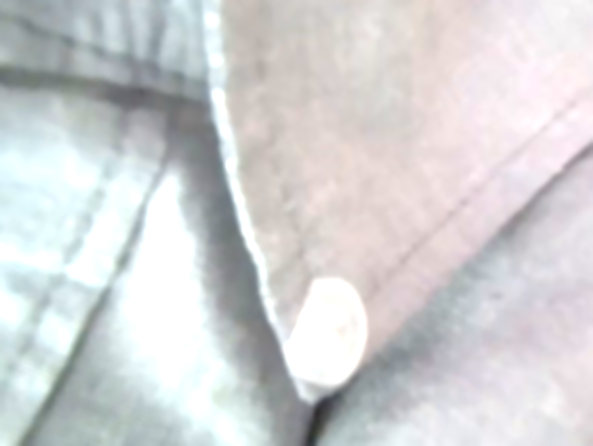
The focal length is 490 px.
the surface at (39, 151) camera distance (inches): 2.3
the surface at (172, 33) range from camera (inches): 2.3
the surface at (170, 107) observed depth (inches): 2.4
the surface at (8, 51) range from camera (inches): 2.3
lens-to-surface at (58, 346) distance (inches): 2.5
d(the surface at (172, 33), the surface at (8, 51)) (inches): 0.7
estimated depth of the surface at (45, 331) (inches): 2.5
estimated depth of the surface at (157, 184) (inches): 2.4
